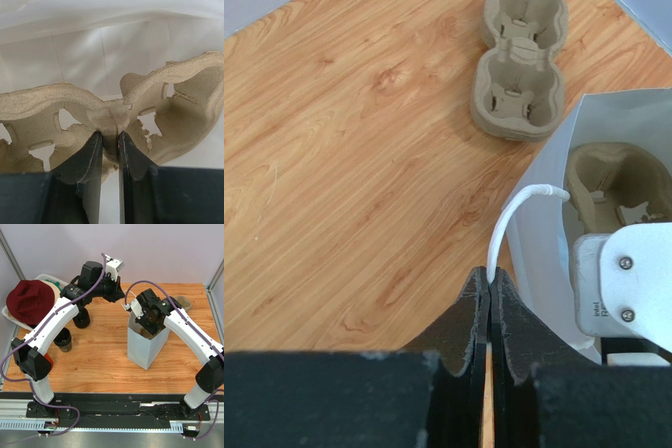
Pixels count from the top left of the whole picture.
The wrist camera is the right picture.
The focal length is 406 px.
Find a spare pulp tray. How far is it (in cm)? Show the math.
Pixel: (518, 70)
Edges: (476, 67), (559, 71)
Apparent size = √((559 - 476)² + (71 - 67)²) = 83 px
Physical size ≈ 9.9 cm
Depth = focal length × physical size / apparent size = 406 × 9.9 / 83 = 48.4 cm
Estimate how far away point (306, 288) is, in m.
0.417
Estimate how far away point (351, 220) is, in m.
0.445
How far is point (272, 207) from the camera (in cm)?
42.8
